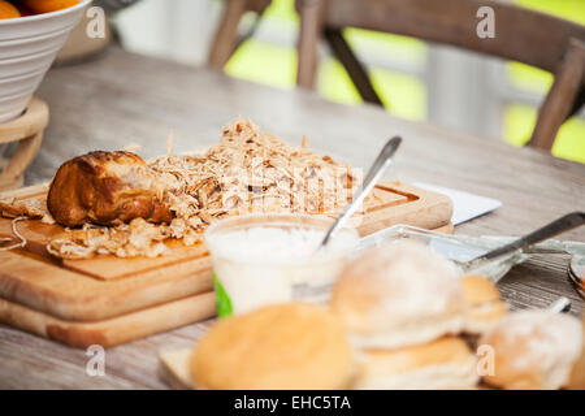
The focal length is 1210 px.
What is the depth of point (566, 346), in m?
0.818
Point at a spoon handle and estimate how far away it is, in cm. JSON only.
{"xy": [365, 185], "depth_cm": 97.9}
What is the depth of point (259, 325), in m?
0.796
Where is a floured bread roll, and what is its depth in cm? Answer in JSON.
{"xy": [274, 351], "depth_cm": 78.1}
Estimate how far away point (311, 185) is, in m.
1.168
